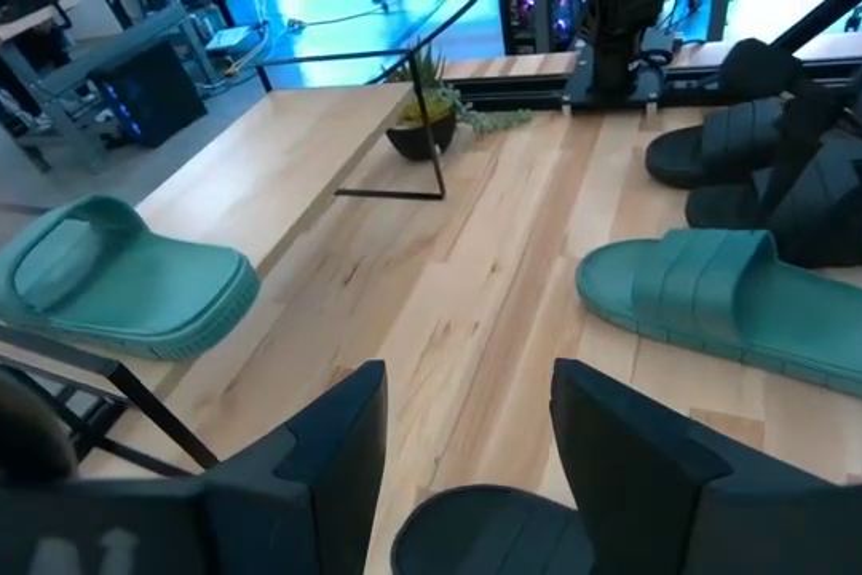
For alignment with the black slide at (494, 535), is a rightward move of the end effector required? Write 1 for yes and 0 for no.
1
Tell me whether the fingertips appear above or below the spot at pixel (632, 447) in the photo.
above
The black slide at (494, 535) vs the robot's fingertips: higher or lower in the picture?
lower
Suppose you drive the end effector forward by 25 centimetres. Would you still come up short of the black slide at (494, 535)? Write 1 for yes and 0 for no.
0
